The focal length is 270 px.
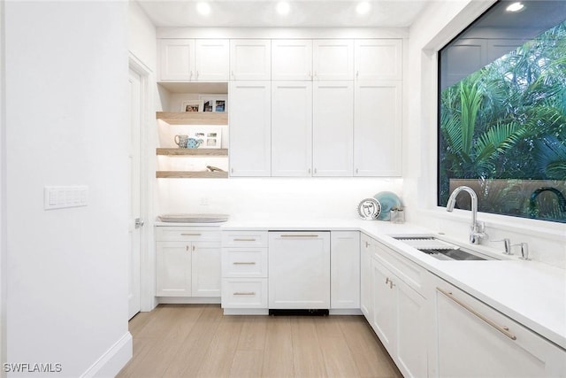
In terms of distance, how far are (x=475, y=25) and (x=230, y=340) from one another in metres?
3.15

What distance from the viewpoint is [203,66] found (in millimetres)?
2916

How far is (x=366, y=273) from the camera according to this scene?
245 centimetres

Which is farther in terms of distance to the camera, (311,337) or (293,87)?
(293,87)

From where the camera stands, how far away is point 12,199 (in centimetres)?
115

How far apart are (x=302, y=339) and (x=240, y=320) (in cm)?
67

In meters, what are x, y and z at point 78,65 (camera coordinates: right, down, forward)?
(-1.14, -0.69, 1.52)

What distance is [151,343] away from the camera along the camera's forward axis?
87.0 inches

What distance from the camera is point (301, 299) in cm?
264

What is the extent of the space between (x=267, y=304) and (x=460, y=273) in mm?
1865

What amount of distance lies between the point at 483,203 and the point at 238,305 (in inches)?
88.7

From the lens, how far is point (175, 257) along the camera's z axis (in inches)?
113

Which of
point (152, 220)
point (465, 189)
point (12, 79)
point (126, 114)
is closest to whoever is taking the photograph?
point (12, 79)

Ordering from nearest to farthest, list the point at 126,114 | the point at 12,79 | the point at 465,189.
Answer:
the point at 12,79
the point at 465,189
the point at 126,114

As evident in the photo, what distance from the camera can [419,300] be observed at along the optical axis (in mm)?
1479

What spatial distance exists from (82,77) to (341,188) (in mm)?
2579

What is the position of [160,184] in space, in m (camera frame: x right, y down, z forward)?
(-1.38, -0.05, 3.08)

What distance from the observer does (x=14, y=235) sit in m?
1.16

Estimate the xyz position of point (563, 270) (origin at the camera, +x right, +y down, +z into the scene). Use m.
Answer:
(1.33, 0.39, 1.29)

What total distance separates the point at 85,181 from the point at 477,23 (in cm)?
293

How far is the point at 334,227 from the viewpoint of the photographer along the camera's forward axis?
8.70 feet

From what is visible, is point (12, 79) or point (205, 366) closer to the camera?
point (12, 79)

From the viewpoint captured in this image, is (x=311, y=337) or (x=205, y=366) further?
(x=311, y=337)
